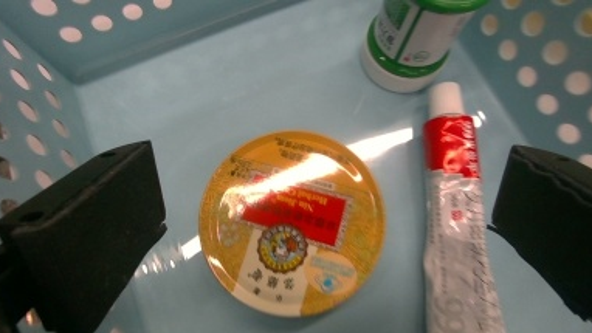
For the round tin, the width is 6.8 cm.
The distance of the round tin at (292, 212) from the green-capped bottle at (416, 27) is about 8.6 cm.
